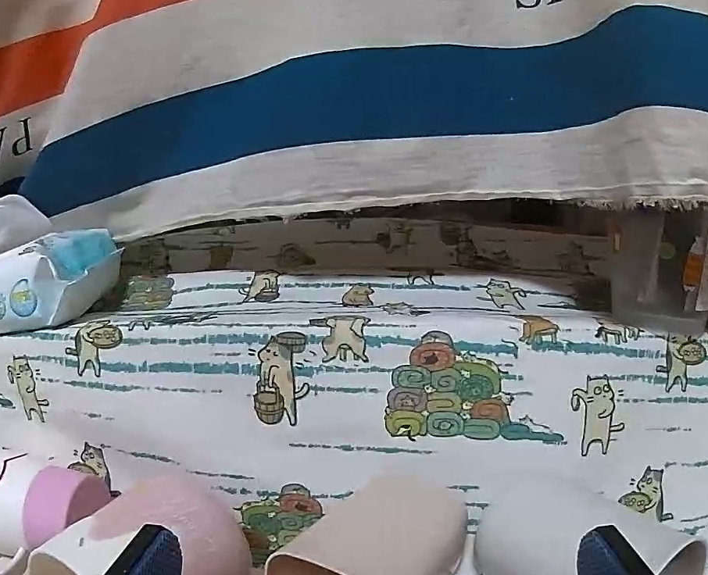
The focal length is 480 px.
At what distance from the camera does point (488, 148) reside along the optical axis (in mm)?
306

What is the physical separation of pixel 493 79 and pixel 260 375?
0.806ft

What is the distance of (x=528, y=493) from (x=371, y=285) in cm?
19.6

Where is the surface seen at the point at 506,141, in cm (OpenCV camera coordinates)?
(10.0, -10.3, 30.4)

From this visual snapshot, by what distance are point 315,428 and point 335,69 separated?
23.3 cm

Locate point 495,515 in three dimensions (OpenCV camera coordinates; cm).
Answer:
(7.6, 12.0, 22.7)

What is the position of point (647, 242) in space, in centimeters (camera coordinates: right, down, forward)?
(18.5, -3.7, 26.6)

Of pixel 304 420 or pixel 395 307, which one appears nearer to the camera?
pixel 304 420

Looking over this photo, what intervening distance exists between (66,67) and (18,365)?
26.4 cm

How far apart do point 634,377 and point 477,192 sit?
0.160 metres

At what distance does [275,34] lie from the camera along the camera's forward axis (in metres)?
0.307

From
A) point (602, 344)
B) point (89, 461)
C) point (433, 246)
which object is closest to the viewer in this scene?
point (602, 344)

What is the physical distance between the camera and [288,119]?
31.5cm

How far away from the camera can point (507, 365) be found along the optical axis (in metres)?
0.272

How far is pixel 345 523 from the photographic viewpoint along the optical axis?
0.673 feet

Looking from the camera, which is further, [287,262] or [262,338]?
[287,262]

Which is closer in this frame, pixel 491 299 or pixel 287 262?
pixel 491 299

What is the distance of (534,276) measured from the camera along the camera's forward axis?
382mm

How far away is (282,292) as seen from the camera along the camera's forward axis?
1.195 feet

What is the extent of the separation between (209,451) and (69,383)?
0.112m

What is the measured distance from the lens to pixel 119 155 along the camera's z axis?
34.5 centimetres

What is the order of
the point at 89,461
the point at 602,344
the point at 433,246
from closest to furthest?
the point at 602,344
the point at 89,461
the point at 433,246

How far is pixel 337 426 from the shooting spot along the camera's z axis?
27.5cm
